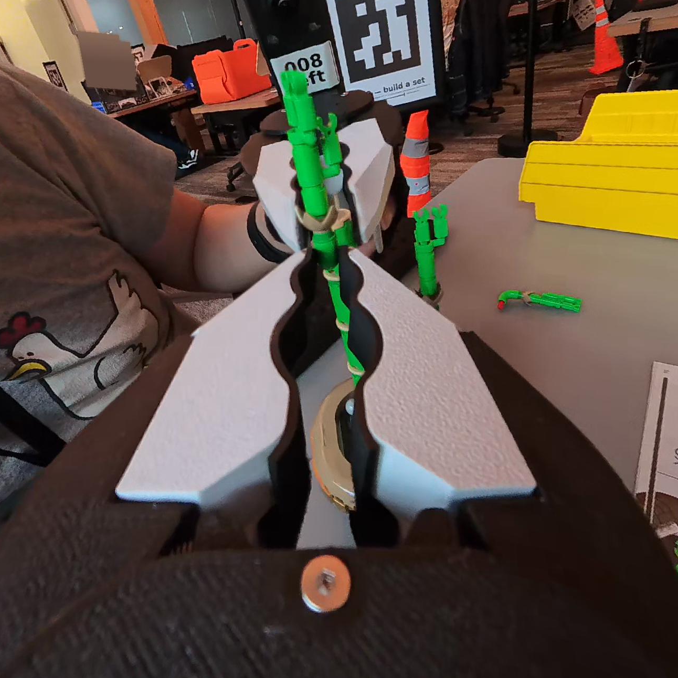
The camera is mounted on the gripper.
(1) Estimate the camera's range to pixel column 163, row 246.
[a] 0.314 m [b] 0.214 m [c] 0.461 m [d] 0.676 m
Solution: c
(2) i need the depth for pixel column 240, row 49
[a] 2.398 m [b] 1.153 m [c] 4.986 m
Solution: a
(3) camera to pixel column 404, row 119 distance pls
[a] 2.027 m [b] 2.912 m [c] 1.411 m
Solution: c
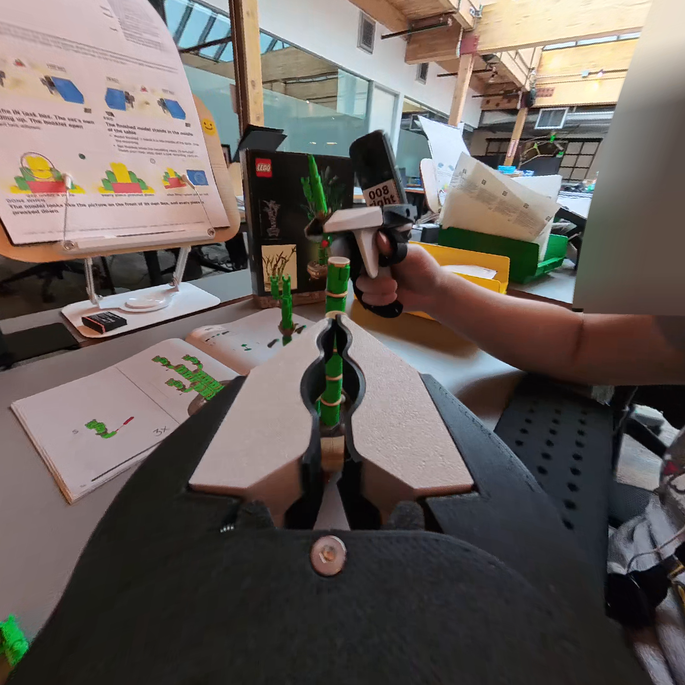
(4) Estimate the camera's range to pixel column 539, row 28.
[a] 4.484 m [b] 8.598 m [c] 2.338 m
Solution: a
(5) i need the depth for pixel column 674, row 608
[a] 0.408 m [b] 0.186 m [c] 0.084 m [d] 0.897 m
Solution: b
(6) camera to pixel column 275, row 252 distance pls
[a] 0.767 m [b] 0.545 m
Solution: b
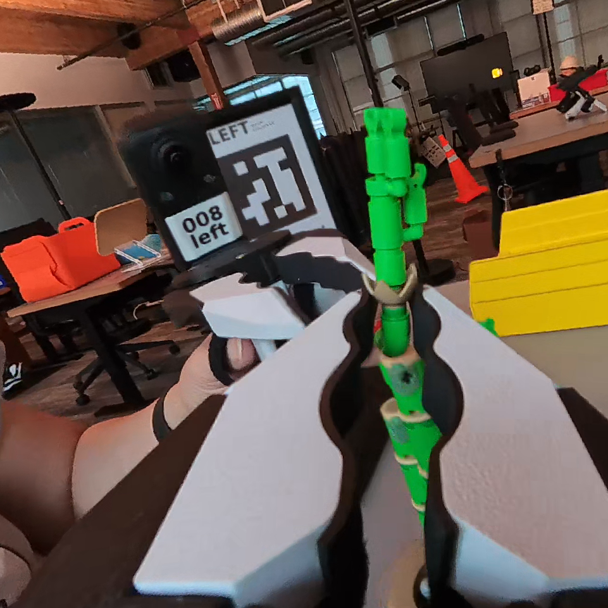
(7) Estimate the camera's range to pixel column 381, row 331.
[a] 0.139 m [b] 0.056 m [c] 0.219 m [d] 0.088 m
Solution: a
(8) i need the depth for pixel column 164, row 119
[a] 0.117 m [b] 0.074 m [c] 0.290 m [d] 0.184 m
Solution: c
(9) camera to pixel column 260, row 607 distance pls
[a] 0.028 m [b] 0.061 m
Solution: b
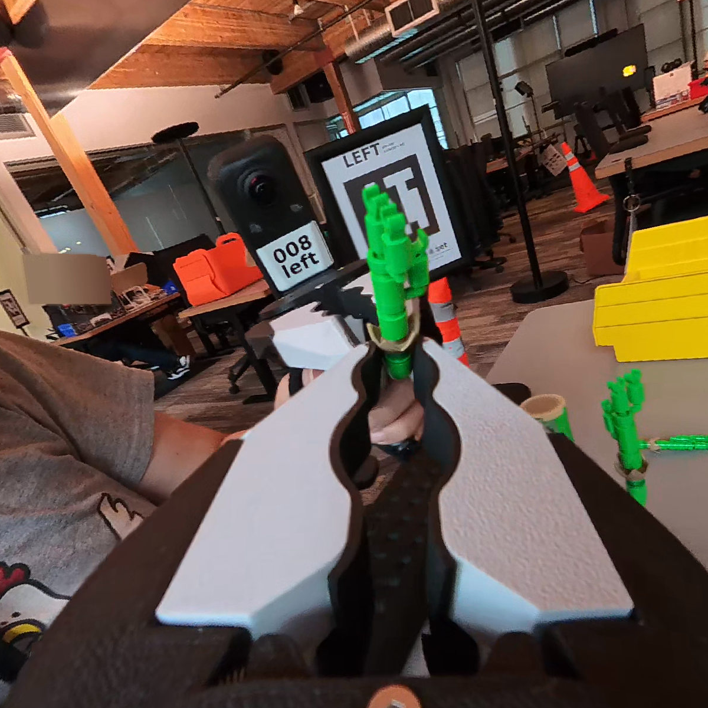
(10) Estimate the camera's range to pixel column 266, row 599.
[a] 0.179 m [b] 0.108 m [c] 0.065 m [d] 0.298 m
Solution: c
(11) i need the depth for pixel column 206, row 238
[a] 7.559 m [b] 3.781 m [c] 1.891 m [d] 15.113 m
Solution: b
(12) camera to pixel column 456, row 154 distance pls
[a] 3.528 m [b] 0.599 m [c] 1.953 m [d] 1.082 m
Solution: a
